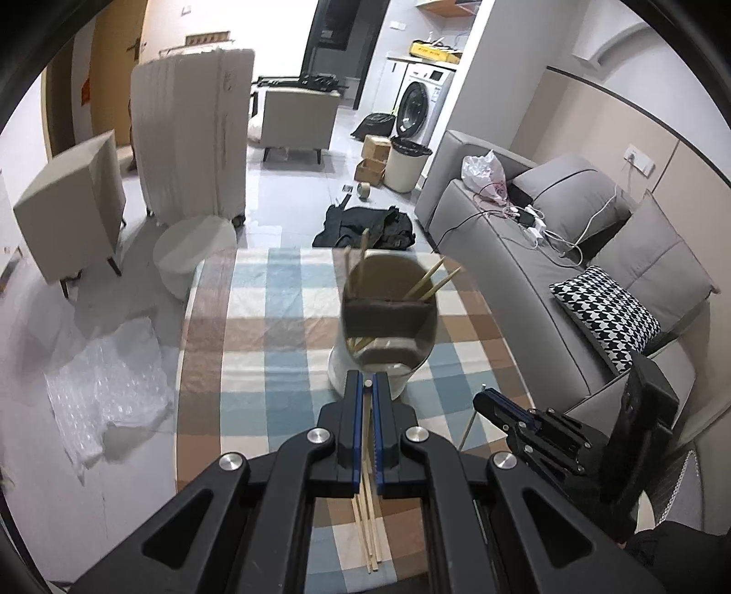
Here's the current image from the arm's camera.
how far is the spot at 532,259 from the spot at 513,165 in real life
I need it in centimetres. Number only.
57.0
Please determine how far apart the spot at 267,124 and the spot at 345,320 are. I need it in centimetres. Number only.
156.6
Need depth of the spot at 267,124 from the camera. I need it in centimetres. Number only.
129.6
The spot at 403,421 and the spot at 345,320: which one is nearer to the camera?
spot at 403,421
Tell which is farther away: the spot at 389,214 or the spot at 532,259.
spot at 389,214
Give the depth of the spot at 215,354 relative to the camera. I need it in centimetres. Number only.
36.8
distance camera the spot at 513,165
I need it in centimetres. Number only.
102.4
